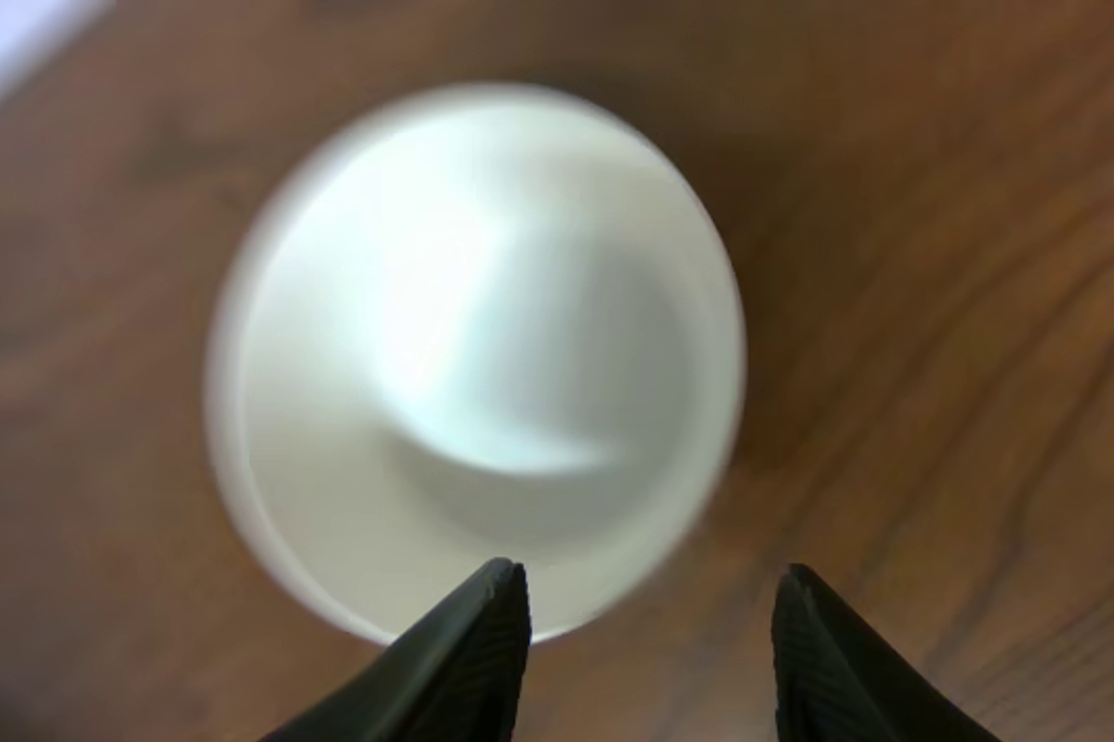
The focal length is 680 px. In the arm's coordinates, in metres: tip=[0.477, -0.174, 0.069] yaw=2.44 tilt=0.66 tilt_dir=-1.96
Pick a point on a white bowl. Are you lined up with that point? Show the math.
White bowl: at (479, 350)
Where the gripper would land, going straight down: (714, 569)
Error right in the image: about -0.064 m
Error up in the image: about 0.057 m
Image right, in the arm's axes = (cos(yaw), sin(yaw)) = (cos(2.44), sin(2.44)) = (-0.764, 0.645)
Image up, in the arm's axes = (-sin(yaw), cos(yaw)) = (-0.645, -0.764)
Move = error right * image right + error up * image up = -0.064 * (-0.764, 0.645) + 0.057 * (-0.645, -0.764) = (0.012, -0.085) m
Goal = tip + move = (0.477, -0.174) + (0.012, -0.085) = (0.489, -0.259) m
Distance to move = sqrt(0.012^2 + (-0.085)^2) = 0.086 m
Lined up (within 0.02 m)? 0.086 >= 0.02, so no
